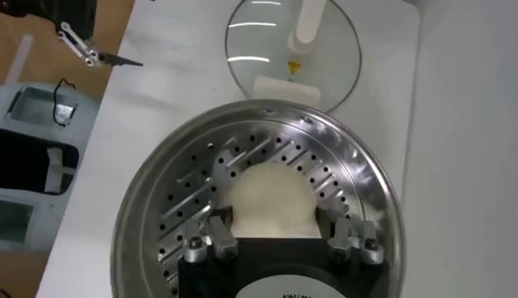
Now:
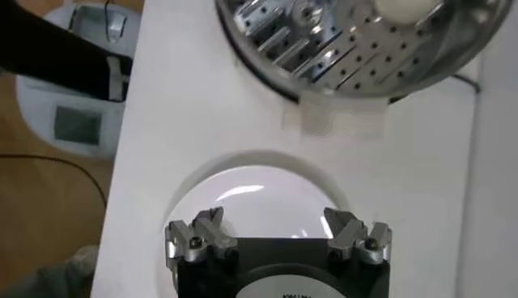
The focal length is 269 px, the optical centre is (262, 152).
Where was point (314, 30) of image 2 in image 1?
hidden
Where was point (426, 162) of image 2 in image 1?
out of view
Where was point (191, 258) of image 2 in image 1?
on the gripper
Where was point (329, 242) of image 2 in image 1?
on the gripper
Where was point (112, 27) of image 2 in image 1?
[60, 109]
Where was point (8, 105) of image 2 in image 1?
out of view
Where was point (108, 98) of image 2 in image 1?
[43, 190]
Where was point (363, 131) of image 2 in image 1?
out of view
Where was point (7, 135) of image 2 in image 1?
out of view
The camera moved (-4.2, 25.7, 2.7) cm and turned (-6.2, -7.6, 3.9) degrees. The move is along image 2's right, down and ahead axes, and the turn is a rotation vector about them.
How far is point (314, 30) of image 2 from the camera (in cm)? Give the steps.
Same point in image 1: hidden, so can't triangulate
Estimated depth ≈ 31.0 cm
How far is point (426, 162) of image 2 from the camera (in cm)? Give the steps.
Same point in image 1: out of view, so can't triangulate
Estimated depth ≈ 45.3 cm
